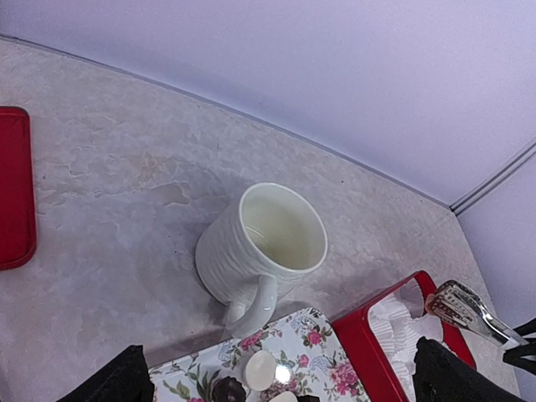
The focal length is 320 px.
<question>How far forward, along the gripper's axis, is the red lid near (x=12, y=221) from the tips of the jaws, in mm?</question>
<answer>I'd say 116 millimeters.</answer>
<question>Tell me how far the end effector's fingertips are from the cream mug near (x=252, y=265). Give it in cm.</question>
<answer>Around 14.6 centimeters to the cream mug near (x=252, y=265).</answer>
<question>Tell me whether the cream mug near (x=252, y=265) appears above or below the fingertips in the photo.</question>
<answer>The cream mug near (x=252, y=265) appears above the fingertips in the photo.</answer>
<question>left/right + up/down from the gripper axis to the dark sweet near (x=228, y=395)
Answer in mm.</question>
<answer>Shift 39 millimeters to the left and 136 millimeters down.</answer>
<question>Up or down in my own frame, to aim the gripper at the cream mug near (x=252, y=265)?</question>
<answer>For pointing at the cream mug near (x=252, y=265), the required vertical shift in the gripper's frame is down.</answer>
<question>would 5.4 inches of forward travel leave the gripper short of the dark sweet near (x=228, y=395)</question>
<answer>no</answer>
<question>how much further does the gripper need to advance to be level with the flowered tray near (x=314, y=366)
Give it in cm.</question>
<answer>About 12.9 centimeters along the axis.</answer>
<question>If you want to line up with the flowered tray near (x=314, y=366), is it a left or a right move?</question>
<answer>I'm going with right.</answer>
